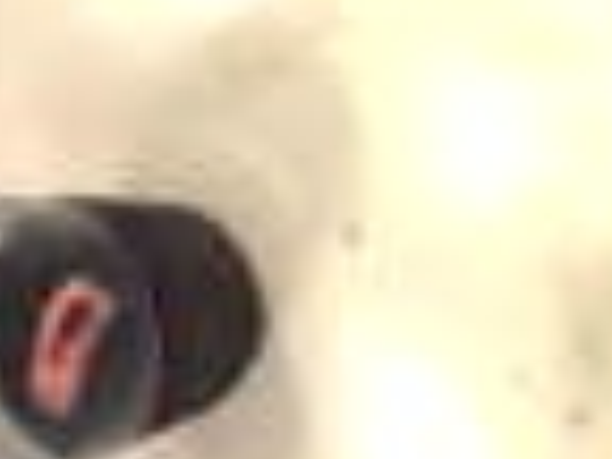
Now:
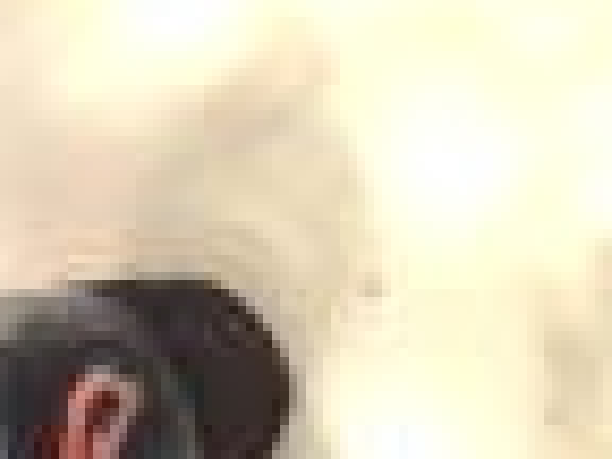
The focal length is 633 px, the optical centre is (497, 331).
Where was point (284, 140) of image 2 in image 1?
[289, 82]
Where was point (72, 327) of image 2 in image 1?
[60, 240]
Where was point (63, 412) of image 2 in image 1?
[38, 317]
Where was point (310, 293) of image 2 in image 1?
[294, 234]
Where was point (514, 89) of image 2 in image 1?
[518, 56]
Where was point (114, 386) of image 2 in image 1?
[89, 298]
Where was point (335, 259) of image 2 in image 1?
[323, 203]
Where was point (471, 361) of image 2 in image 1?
[445, 317]
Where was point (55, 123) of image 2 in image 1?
[75, 44]
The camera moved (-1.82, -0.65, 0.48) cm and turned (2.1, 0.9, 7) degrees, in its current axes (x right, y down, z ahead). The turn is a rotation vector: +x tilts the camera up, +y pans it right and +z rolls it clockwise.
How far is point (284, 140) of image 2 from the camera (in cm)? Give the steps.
Match in image 1: (289, 82)
Lens distortion: too large to triangulate
Depth by eye ≈ 30.6 cm
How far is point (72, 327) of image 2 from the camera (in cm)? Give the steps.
Match in image 1: (60, 240)
Lens distortion: too large to triangulate
Depth by eye ≈ 18.3 cm
